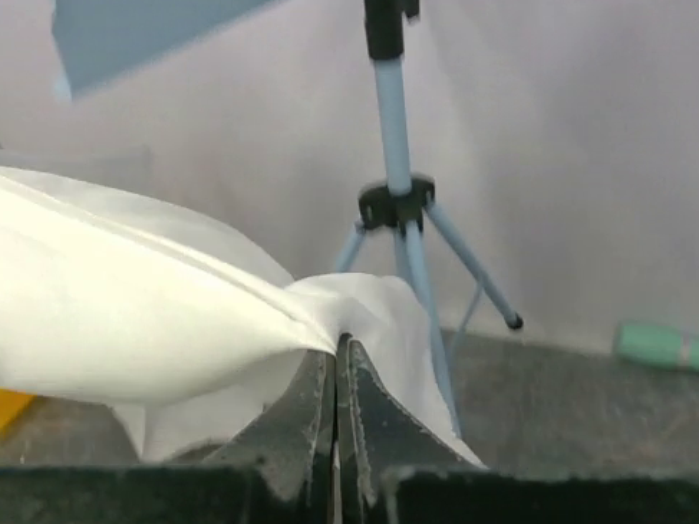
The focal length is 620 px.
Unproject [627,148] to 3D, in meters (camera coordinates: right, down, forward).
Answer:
(0.256, -0.104, 0.575)

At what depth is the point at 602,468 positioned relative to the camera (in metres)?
0.591

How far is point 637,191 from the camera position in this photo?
59.6 centimetres

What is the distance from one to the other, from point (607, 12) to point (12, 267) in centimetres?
50.6

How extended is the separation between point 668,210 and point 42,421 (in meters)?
0.723

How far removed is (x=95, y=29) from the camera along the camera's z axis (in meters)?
0.271

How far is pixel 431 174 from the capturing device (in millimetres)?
674

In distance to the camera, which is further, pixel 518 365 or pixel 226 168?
pixel 226 168

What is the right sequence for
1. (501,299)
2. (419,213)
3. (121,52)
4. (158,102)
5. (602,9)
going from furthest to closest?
(158,102) > (501,299) > (602,9) > (419,213) > (121,52)

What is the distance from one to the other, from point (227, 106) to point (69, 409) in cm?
40.6

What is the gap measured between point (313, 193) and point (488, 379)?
300 mm

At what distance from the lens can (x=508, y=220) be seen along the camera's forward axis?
67.1cm

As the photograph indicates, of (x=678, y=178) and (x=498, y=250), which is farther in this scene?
(x=498, y=250)

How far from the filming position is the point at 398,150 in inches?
17.65

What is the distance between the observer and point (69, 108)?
2.702 feet

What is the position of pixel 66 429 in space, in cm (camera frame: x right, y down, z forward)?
(-32.9, 19.5, 71.0)

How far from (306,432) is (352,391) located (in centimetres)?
2.0

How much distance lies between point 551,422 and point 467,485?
661 mm

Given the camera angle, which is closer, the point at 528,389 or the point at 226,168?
the point at 528,389

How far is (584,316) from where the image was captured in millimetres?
712

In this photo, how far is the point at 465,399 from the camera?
67.8 centimetres

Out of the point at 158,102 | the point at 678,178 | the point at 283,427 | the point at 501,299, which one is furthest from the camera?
the point at 158,102

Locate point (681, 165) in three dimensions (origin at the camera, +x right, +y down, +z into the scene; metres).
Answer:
(0.301, -0.087, 0.566)
